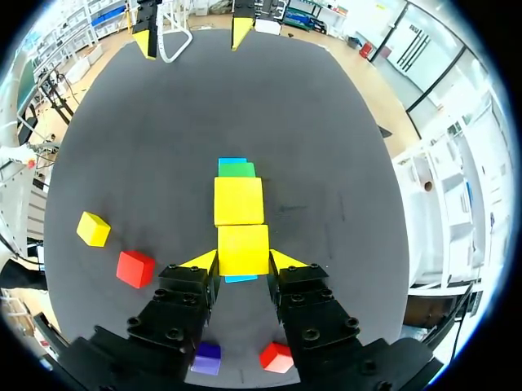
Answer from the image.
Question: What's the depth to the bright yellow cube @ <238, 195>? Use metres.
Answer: That's 0.106 metres.

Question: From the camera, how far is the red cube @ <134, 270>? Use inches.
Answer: Roughly 4.9 inches.

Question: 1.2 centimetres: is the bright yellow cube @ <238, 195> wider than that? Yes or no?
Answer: Yes

